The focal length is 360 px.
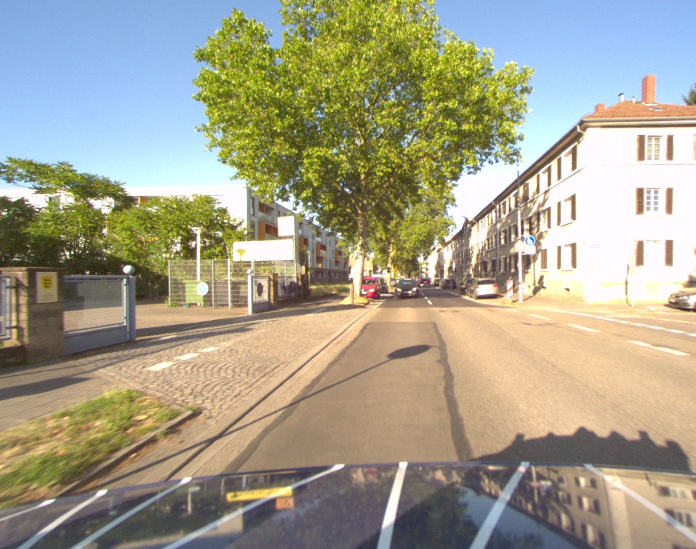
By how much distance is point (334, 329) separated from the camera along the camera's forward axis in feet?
37.2

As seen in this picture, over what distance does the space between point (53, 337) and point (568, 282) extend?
22.4 m

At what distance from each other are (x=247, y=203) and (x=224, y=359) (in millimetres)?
41767

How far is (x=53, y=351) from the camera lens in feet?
23.7

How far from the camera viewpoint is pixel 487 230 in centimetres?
4337

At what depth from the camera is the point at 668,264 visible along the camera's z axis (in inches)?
662

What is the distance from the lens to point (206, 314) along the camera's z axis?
1531 cm

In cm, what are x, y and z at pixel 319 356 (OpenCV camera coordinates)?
(-51, 174, 779)

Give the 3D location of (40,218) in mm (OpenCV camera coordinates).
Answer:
(-19689, -3611, 27311)

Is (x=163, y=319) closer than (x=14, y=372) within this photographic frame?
No

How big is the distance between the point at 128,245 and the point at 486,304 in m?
21.9

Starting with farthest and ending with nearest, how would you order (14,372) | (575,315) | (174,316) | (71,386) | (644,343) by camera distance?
(174,316)
(575,315)
(644,343)
(14,372)
(71,386)

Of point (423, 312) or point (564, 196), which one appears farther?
point (564, 196)

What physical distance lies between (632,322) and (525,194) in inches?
750

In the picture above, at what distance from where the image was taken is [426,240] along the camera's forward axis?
4392 centimetres

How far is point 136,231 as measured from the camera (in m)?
27.1

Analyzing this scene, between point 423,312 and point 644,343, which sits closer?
point 644,343

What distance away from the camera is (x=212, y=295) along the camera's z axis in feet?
58.5

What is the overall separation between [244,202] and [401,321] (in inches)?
1520

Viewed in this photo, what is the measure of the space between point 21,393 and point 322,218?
2281 cm

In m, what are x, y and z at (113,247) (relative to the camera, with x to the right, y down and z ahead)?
(-15.81, -1.82, 27.99)

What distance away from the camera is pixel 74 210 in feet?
91.7

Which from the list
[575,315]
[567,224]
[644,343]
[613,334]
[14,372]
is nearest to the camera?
[14,372]
